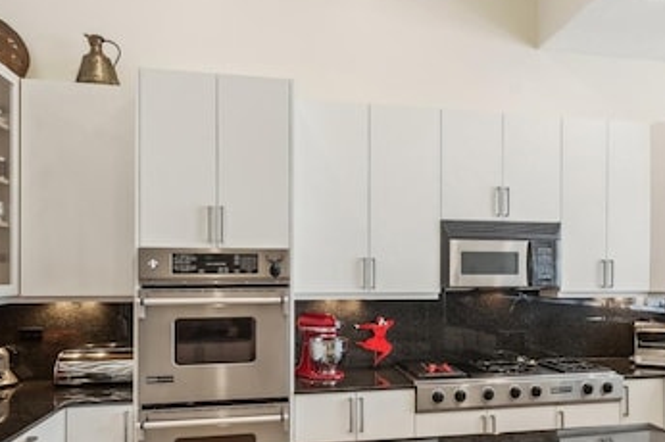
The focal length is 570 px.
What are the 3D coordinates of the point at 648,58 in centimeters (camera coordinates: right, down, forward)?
(217, -111, 380)

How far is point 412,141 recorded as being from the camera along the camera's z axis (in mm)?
3262

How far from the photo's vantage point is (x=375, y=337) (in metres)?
3.28

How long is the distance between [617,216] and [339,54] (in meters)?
1.98

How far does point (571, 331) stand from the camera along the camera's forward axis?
3561 mm

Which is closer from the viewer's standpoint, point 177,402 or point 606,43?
point 177,402

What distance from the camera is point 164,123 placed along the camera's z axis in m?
2.90

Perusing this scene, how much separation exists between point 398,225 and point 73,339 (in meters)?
1.85

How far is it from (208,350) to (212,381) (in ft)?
0.49

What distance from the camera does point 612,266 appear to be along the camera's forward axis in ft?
11.0

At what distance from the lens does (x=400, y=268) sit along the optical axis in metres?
3.19

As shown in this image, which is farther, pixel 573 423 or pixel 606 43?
pixel 606 43

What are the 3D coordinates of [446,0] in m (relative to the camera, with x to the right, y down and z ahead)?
(0.74, -1.37, 3.72)

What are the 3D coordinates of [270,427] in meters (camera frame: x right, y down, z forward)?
(-0.30, 1.01, 2.76)

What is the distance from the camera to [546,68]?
12.3 ft

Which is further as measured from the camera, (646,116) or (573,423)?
(646,116)

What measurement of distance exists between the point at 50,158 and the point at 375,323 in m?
1.86

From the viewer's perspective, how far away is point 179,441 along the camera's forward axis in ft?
8.96

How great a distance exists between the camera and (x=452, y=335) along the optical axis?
11.4 feet

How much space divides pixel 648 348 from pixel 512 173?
1.39 meters

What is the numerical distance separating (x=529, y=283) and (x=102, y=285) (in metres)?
2.29
